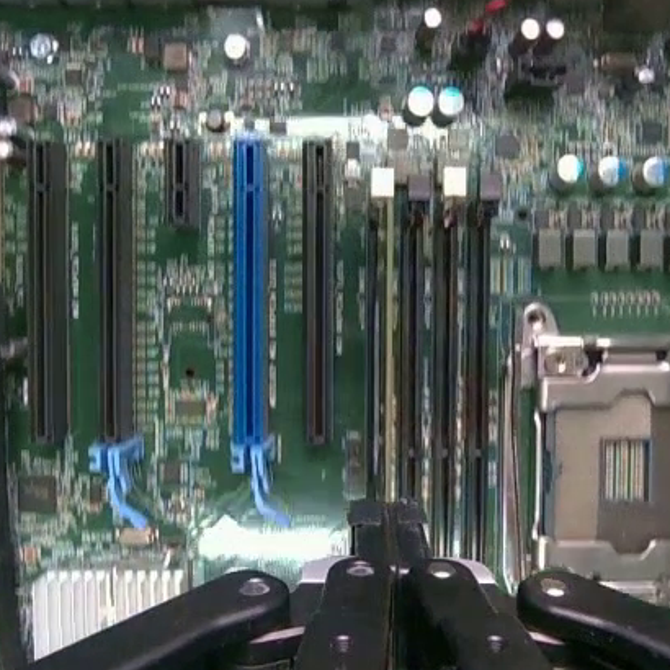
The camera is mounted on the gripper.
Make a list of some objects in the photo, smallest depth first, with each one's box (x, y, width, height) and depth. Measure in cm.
1. cylindrical capacitor: [415, 7, 28, 47], 18.6 cm
2. cylindrical capacitor: [402, 85, 33, 42], 18.9 cm
3. black expansion slot: [96, 141, 40, 300], 18.9 cm
4. cylindrical capacitor: [431, 87, 35, 40], 19.0 cm
5. black expansion slot: [302, 141, 33, 305], 19.0 cm
6. cylindrical capacitor: [590, 155, 38, 39], 19.1 cm
7. cylindrical capacitor: [631, 155, 39, 39], 19.1 cm
8. cylindrical capacitor: [547, 154, 38, 39], 19.2 cm
9. black expansion slot: [26, 142, 44, 304], 19.2 cm

